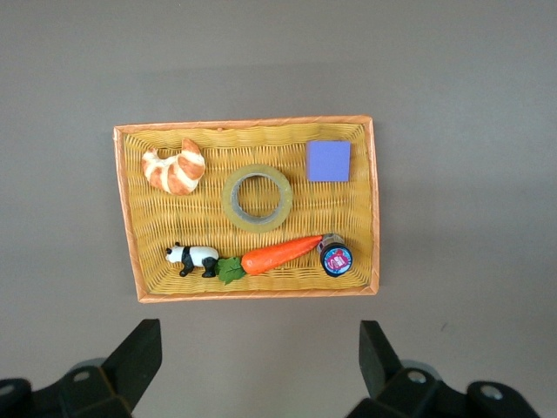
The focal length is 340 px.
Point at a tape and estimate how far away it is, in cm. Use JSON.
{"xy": [248, 222], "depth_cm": 54.4}
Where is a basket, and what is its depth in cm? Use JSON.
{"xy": [159, 218], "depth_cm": 58.4}
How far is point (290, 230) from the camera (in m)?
0.589
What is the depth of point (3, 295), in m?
0.611
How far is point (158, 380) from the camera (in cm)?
63.8
